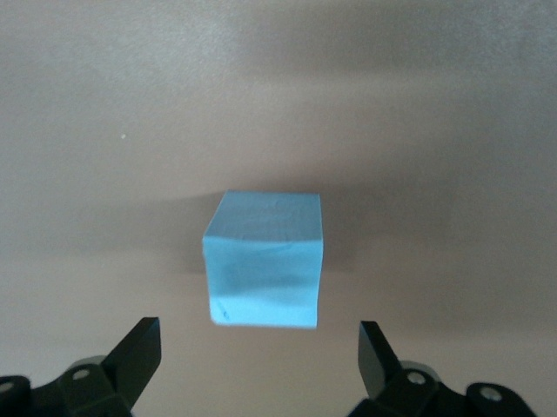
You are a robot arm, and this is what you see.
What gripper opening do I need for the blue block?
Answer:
58 mm.
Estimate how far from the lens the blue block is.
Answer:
171 mm.
